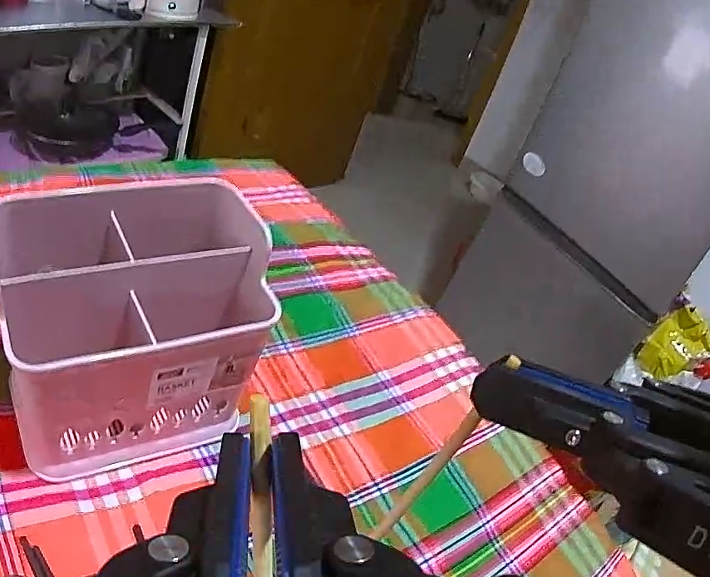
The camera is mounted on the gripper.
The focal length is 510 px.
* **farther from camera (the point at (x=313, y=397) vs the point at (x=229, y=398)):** The point at (x=313, y=397).
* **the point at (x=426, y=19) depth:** 332 cm.
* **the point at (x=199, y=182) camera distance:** 30 cm.
